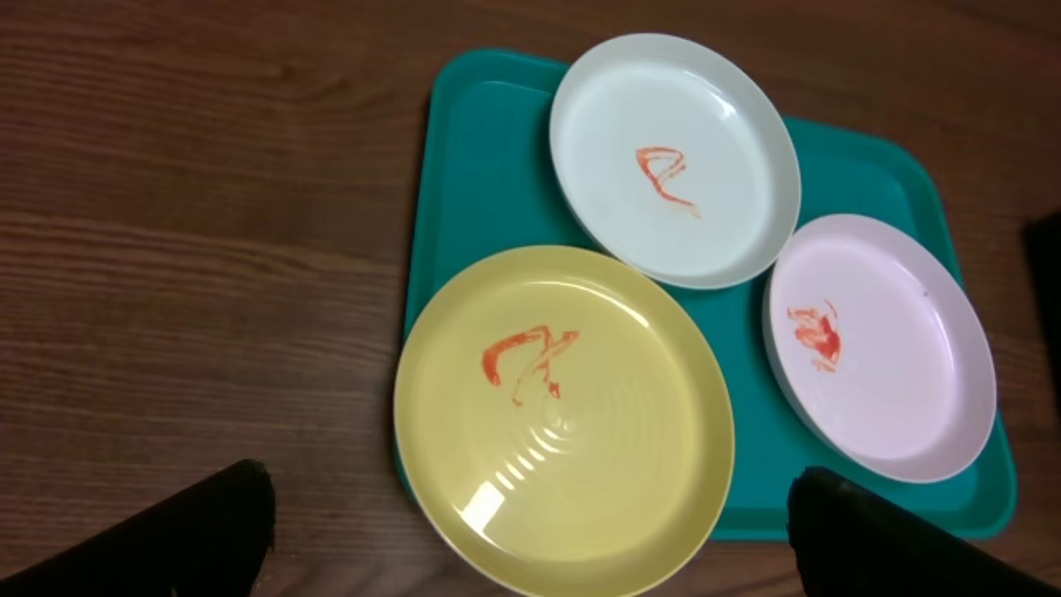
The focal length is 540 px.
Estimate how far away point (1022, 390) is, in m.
0.412
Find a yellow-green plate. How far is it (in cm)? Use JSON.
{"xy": [564, 413], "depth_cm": 29.3}
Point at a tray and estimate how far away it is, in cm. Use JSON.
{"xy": [496, 166], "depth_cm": 34.8}
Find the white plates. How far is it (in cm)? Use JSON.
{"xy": [673, 158], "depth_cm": 37.5}
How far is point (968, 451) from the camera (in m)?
0.351
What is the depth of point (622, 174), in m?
0.360
